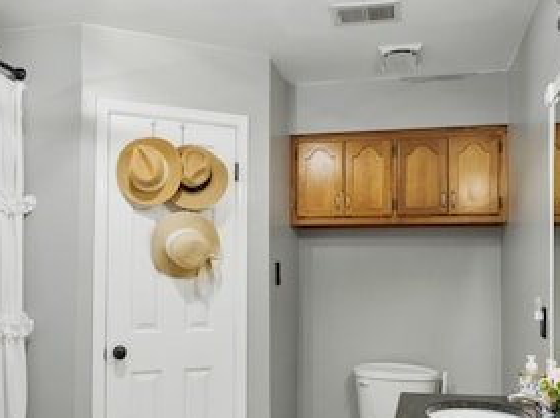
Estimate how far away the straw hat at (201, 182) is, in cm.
254.9
